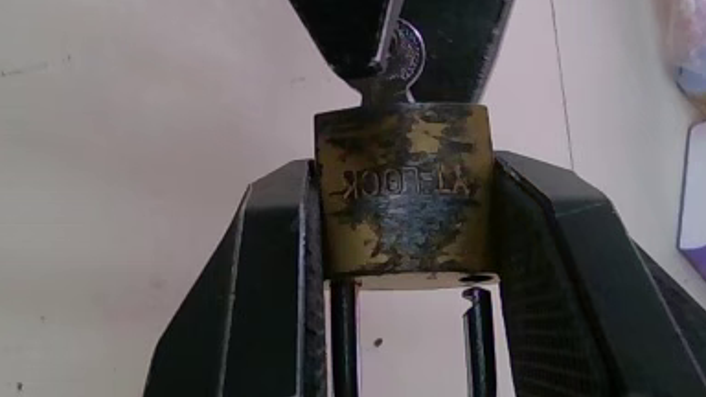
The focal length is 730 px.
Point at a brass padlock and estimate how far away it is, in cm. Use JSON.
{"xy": [403, 199], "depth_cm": 9.2}
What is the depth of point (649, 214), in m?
0.379
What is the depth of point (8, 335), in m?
0.166
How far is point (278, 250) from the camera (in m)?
0.074
